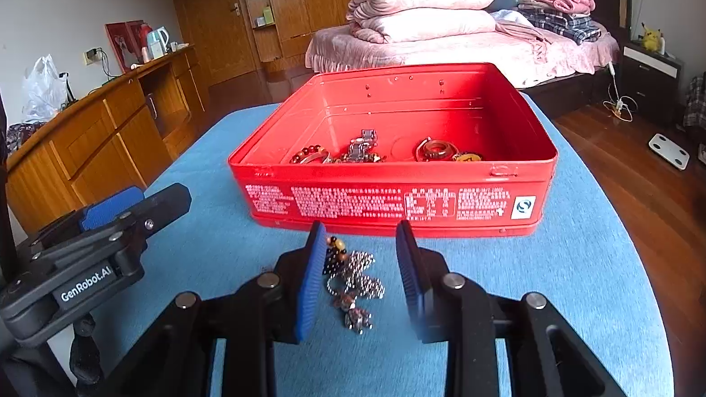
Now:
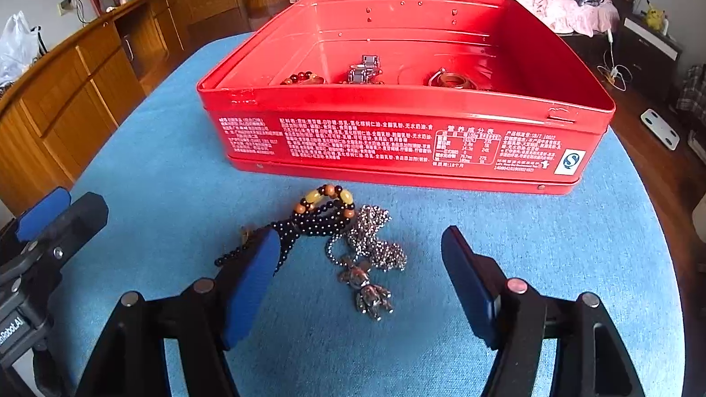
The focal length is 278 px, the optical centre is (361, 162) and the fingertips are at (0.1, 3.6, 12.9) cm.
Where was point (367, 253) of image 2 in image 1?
[355, 285]
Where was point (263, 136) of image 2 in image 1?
[279, 200]
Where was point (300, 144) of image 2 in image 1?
[306, 206]
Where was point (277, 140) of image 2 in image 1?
[289, 203]
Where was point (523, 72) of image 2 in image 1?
[501, 130]
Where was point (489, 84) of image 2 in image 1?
[473, 145]
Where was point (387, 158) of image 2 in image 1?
[371, 215]
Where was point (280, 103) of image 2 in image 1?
[291, 176]
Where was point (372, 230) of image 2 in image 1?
[359, 268]
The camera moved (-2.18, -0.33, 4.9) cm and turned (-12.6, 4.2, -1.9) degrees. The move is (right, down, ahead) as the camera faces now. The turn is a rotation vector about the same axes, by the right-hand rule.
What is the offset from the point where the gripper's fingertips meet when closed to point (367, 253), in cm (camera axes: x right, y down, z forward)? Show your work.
In image 1: (355, 285)
Lens distortion: too large to triangulate
Estimated depth ≈ 13.1 cm
Right of the camera ≈ 0.3 cm
Down from the camera ≈ 4.5 cm
Offset = (right, down, depth) - fingertips = (0.3, 4.5, 13.1) - (0.1, 3.6, 12.9) = (0.2, 0.9, 0.2) cm
Would the fingertips close on that exact spot? yes
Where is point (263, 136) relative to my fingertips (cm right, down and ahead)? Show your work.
In image 1: (279, 200)
Lens distortion: small
Without the rotation = (279, 200) rotated by (12.6, -4.2, 1.9) degrees = (256, 136)
Parallax in x = 256 - 263 = -7 px, too small to triangulate
Estimated depth ≈ 15.5 cm
Right of the camera ≈ -5.7 cm
Down from the camera ≈ -1.5 cm
Offset = (right, down, depth) - fingertips = (-5.7, -1.5, 15.5) - (0.1, 3.6, 12.9) = (-5.8, -5.1, 2.6) cm
Would the fingertips close on that exact spot? no
